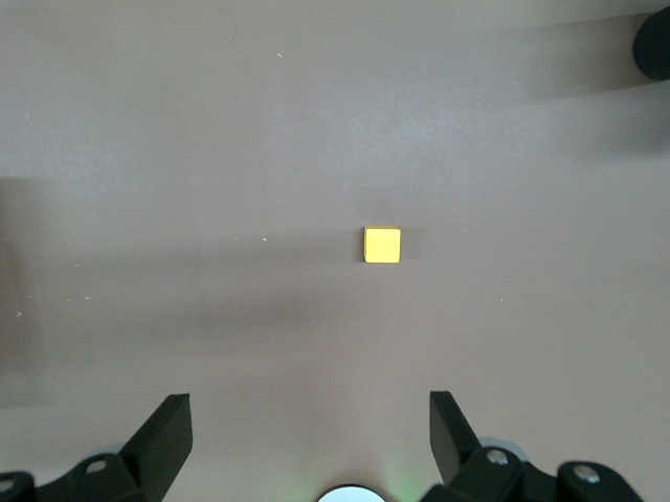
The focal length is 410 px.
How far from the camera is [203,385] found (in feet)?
2.260

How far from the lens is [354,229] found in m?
0.637

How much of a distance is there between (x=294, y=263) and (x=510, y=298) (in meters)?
0.352

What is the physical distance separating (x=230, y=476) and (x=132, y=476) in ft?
2.346

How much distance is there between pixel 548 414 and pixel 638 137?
0.468 meters

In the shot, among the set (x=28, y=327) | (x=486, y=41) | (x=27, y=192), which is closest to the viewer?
(x=486, y=41)

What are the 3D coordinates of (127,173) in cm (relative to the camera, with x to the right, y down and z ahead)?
(-32.7, -12.4, 62.6)

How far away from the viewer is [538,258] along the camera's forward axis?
0.639 metres

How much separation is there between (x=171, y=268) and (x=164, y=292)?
0.140 ft

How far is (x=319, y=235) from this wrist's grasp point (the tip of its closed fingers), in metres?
0.484

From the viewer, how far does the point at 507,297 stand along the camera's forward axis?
65.2 cm

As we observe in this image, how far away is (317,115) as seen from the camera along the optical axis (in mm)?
606

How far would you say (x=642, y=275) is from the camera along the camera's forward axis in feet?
2.103

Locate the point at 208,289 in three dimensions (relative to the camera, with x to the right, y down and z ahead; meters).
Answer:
(-0.209, 0.059, 0.658)

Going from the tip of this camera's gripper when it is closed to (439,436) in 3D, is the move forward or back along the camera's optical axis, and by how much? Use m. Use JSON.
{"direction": "back", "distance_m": 0.021}

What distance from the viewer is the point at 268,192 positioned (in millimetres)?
628

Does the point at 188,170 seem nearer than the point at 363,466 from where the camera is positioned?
Yes

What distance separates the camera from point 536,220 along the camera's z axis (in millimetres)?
628

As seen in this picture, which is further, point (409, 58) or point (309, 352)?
point (309, 352)

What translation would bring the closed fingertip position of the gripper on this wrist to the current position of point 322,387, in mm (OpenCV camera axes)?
(-14, 169, 522)

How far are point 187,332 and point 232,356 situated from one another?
85mm

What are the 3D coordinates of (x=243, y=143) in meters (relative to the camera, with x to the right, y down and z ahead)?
(-0.143, -0.166, 0.615)

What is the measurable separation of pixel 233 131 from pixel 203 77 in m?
0.088

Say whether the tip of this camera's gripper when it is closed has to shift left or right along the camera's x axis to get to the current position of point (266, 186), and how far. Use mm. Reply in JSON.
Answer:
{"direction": "left", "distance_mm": 99}

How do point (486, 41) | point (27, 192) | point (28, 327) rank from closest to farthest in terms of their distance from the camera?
point (486, 41)
point (27, 192)
point (28, 327)

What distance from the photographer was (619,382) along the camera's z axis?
2.214 ft

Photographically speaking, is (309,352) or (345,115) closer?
(345,115)
